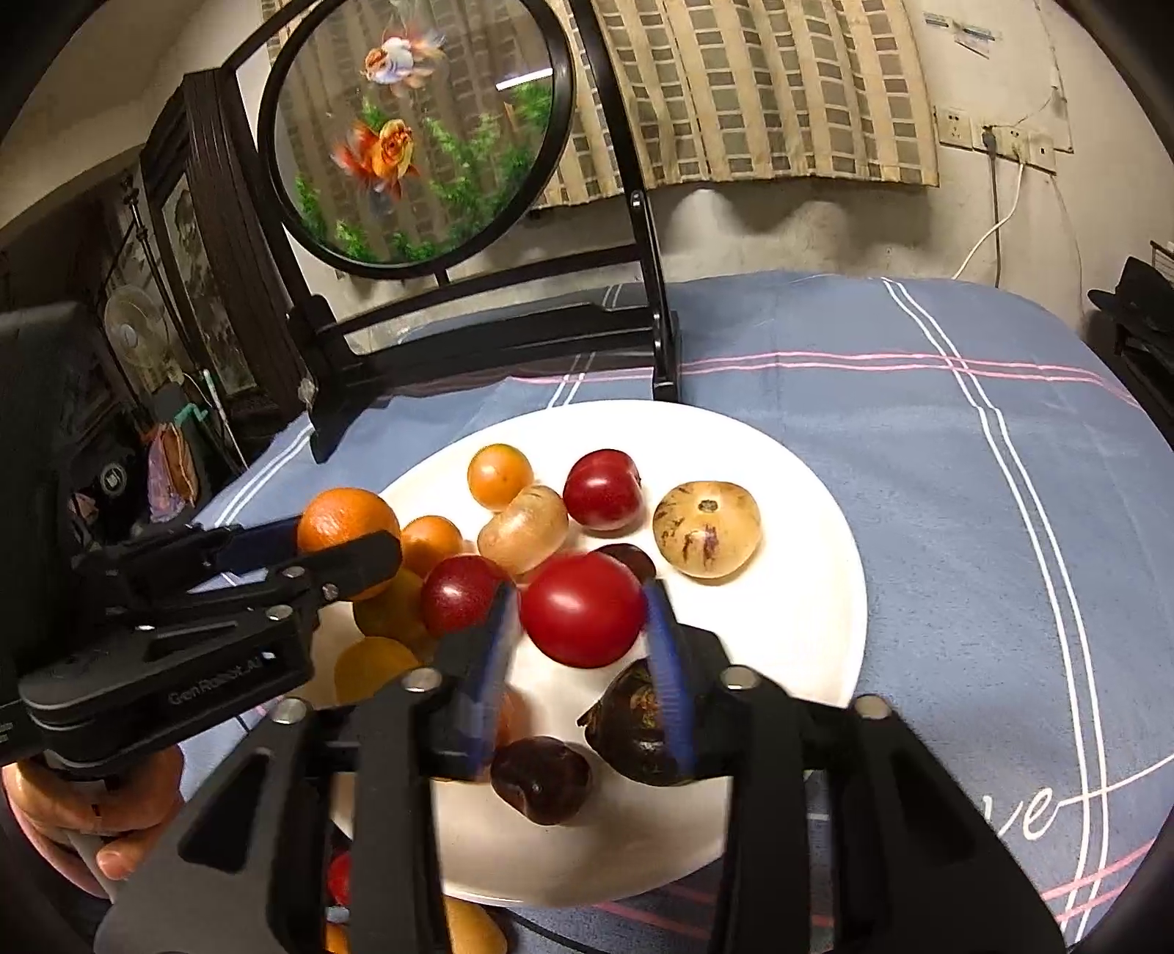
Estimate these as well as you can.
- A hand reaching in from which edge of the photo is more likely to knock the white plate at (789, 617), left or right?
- right
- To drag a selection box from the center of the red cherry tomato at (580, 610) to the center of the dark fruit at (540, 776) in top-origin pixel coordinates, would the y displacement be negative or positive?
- positive
